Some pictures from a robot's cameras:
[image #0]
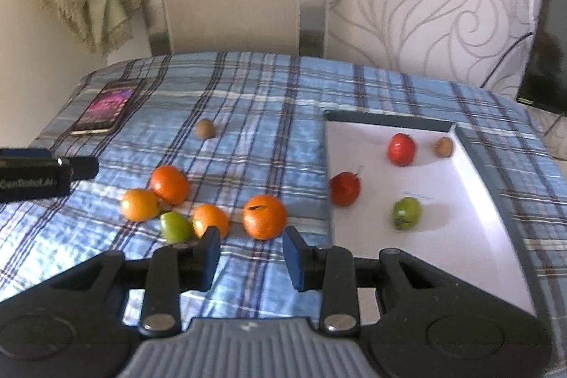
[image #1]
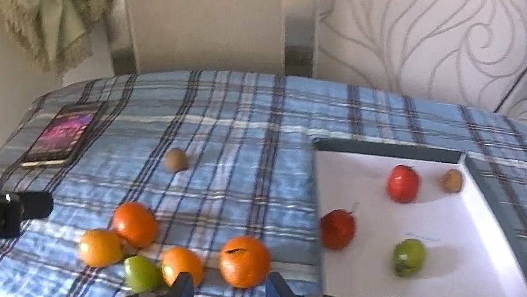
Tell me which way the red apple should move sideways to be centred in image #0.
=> left
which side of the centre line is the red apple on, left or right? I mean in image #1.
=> right
